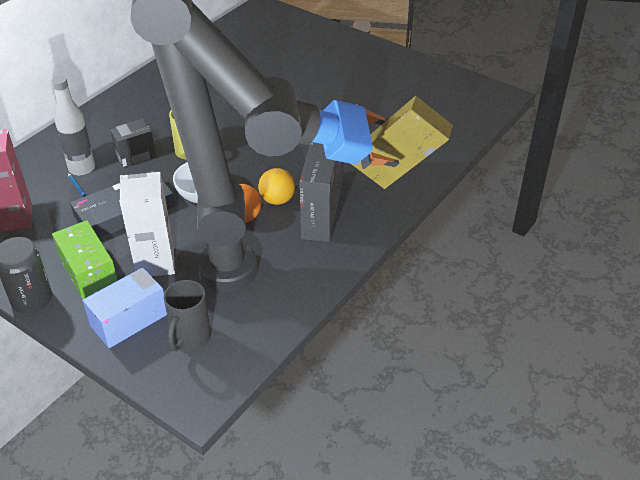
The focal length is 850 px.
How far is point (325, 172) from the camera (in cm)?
164.3
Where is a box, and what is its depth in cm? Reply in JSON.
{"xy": [133, 143], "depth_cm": 186.9}
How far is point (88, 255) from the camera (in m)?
1.603
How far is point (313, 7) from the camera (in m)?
2.897
